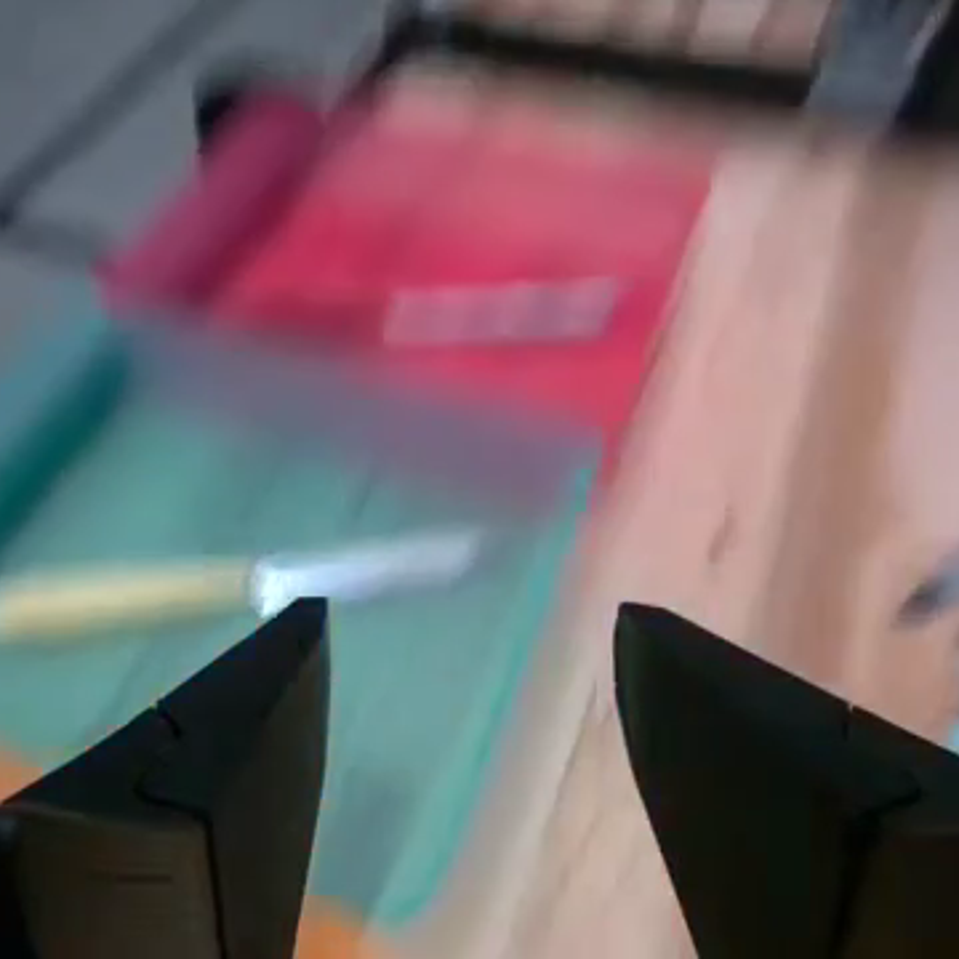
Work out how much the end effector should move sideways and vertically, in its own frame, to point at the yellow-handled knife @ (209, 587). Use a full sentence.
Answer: The in-plane displacement from the gripper axis to the yellow-handled knife @ (209, 587) amounts to 8.8 centimeters to the left and 10.8 centimeters down.
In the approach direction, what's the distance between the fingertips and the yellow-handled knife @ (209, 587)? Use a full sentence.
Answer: The approach depth from the fingertips to the yellow-handled knife @ (209, 587) is about 23.0 centimeters.
